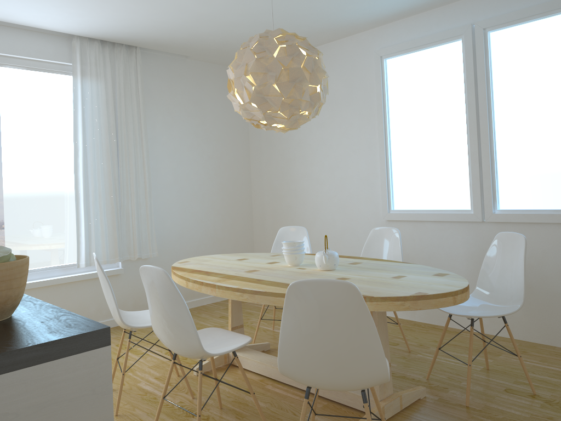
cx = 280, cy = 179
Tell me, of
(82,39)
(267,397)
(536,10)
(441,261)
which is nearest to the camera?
(267,397)

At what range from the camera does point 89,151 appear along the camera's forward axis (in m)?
4.44

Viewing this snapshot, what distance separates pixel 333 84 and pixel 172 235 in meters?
2.29

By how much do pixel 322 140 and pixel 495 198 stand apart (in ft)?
6.13

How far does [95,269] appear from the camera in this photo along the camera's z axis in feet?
15.0

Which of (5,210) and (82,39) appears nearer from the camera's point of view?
(5,210)

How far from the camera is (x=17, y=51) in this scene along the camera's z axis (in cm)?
412

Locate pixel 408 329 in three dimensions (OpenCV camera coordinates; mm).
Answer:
(1080, 1259, 4077)

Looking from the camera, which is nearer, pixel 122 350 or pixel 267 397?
pixel 267 397

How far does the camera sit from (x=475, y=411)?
259 cm

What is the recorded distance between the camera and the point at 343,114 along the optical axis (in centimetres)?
485

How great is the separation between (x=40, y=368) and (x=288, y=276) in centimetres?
193

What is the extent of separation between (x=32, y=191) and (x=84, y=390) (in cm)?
369

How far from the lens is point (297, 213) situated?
5332mm

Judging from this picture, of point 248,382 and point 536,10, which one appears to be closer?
point 248,382

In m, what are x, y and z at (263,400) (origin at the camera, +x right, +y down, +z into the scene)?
(-0.10, 1.29, 2.83)

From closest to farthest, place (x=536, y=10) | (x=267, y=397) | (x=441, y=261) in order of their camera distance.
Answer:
(x=267, y=397)
(x=536, y=10)
(x=441, y=261)

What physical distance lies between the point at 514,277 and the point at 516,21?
6.41ft

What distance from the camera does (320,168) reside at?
5.08 m

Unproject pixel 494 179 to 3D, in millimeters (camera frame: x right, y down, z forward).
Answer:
(1664, -3, 3770)

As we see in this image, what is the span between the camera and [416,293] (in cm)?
221

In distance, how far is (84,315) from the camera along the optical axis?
4405 mm

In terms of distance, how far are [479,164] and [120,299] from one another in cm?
345
